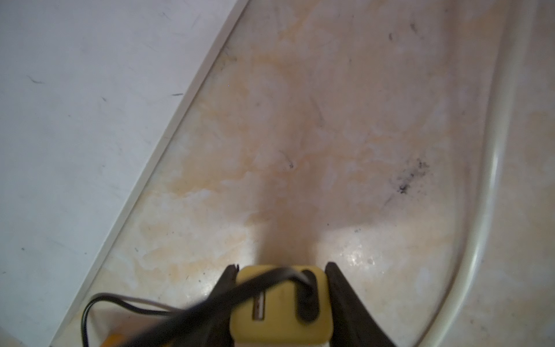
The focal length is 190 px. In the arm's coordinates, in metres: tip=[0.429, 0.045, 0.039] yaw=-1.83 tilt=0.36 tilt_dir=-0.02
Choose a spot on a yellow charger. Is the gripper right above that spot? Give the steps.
Yellow charger: pixel (282, 327)
Spot straight below the gripper: (280, 281)
Error right in the image ≈ 0.003 m
Error up in the image ≈ 0.001 m
Image right, in the arm's axes = (cos(yaw), sin(yaw)) = (cos(-1.83), sin(-1.83)) = (-0.256, -0.967)
Image up, in the arm's axes = (-sin(yaw), cos(yaw)) = (0.967, -0.256)
Move = error right × image right + error up × image up = 0.003 × (-0.256, -0.967) + 0.001 × (0.967, -0.256) = (0.000, -0.003) m
Goal = tip + move = (0.429, 0.045) + (0.000, -0.003) = (0.429, 0.042) m
Distance to move = √(0.000² + (-0.003)²) = 0.003 m
Lined up (within 0.02 m)? 0.003 < 0.02, so yes
